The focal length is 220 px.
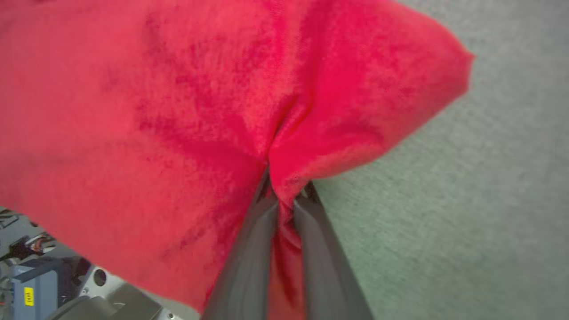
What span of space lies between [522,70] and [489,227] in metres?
0.072

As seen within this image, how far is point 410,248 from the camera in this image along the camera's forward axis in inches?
3.89

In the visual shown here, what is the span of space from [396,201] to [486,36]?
8.3 centimetres

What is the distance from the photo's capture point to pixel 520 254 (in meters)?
0.094

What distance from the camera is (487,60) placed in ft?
0.297

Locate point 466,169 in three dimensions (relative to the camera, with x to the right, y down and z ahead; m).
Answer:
(0.081, 0.004, 0.093)

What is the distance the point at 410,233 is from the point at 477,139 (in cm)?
5.1

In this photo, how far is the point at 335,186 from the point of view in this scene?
99 millimetres

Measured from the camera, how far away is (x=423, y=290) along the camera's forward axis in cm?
10.0

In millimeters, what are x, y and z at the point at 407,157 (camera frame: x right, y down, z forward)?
(55, -1, 96)

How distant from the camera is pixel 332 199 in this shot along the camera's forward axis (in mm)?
99

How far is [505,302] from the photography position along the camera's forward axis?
9.7 cm

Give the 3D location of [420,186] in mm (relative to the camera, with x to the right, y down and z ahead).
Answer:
(61, 12, 96)

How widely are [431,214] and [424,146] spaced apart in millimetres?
31

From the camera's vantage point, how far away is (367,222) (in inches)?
3.92

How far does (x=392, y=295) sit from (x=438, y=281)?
0.023m

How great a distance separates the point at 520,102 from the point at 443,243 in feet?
0.235

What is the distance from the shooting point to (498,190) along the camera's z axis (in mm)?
93
